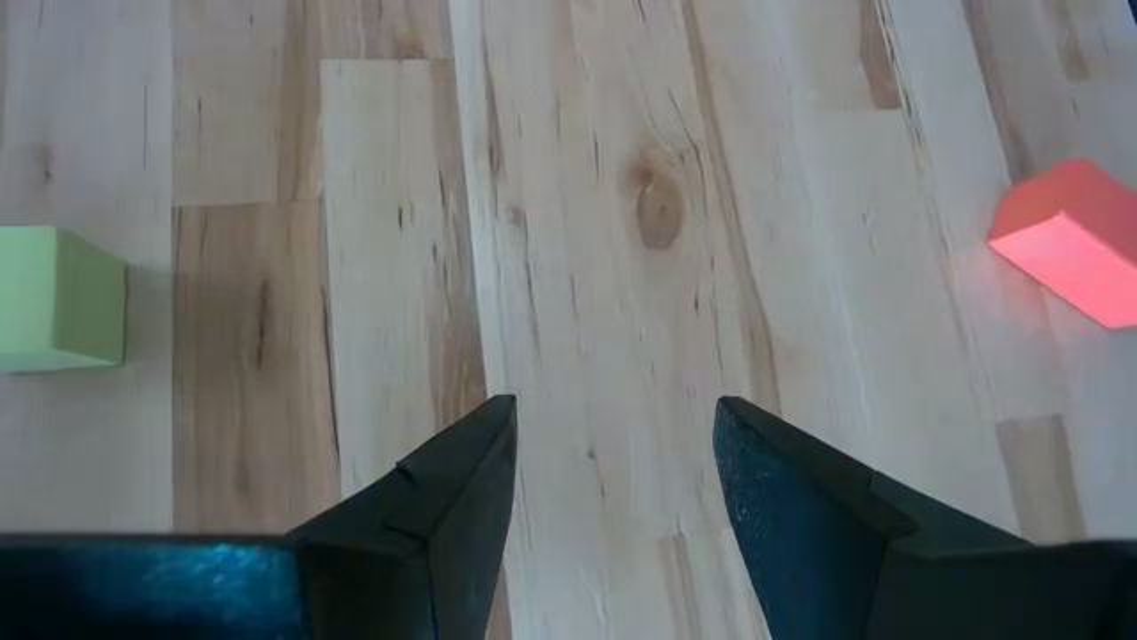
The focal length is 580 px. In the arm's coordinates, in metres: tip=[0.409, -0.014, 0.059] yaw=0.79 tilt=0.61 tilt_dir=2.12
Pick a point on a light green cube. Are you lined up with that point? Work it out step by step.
Light green cube: at (52, 297)
Spot straight below the gripper: (568, 440)
Offset right in the image ≈ -0.127 m
Offset up in the image ≈ 0.030 m
Image right, in the arm's axes = (cos(yaw), sin(yaw)) = (cos(0.79), sin(0.79)) = (0.704, 0.710)
Image up, in the arm's axes = (-sin(yaw), cos(yaw)) = (-0.710, 0.704)
Move = offset right × image right + offset up × image up = -0.127 × (0.704, 0.710) + 0.030 × (-0.710, 0.704) = (-0.111, -0.069) m
New position = tip + move = (0.409, -0.014) + (-0.111, -0.069) = (0.298, -0.083) m
Length of the move = √((-0.111)² + (-0.069)²) = 0.131 m
Lined up (within 0.02 m)? 0.131 ≥ 0.02, so no
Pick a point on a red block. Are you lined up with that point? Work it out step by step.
Red block: at (1075, 240)
Spot straight below the gripper: (568, 440)
Offset right in the image ≈ 0.176 m
Offset up in the image ≈ 0.068 m
Image right, in the arm's axes = (cos(yaw), sin(yaw)) = (cos(0.79), sin(0.79)) = (0.704, 0.710)
Image up, in the arm's axes = (-sin(yaw), cos(yaw)) = (-0.710, 0.704)
Move = offset right × image right + offset up × image up = 0.176 × (0.704, 0.710) + 0.068 × (-0.710, 0.704) = (0.076, 0.173) m
New position = tip + move = (0.409, -0.014) + (0.076, 0.173) = (0.485, 0.159) m
Length of the move = √(0.076² + 0.173²) = 0.189 m
Lined up (within 0.02 m)? 0.189 ≥ 0.02, so no
